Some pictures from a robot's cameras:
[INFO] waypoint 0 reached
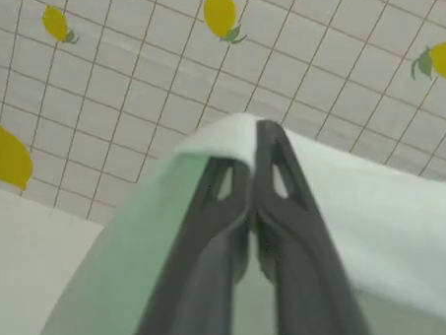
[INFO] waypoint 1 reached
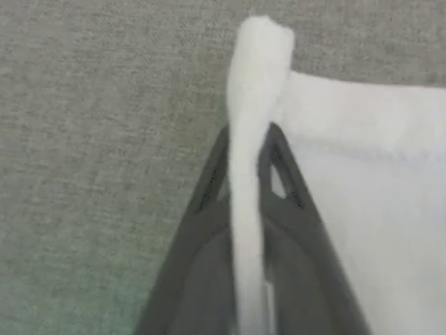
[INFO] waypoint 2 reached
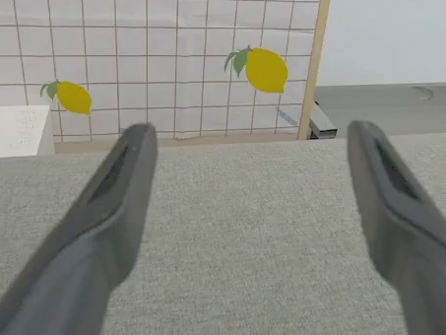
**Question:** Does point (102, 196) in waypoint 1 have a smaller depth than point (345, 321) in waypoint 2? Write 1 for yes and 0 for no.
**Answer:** 1

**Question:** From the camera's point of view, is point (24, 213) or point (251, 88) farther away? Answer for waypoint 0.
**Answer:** point (24, 213)

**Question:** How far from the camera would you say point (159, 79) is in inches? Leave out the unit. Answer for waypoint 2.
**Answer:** 33.2

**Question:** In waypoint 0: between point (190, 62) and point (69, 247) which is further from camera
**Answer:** point (69, 247)

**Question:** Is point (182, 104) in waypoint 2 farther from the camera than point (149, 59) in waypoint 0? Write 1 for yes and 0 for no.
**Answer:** 1

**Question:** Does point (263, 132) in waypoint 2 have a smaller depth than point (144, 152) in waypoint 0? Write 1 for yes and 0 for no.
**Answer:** 0

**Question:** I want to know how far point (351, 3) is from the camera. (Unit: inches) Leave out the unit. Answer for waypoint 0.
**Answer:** 21.3

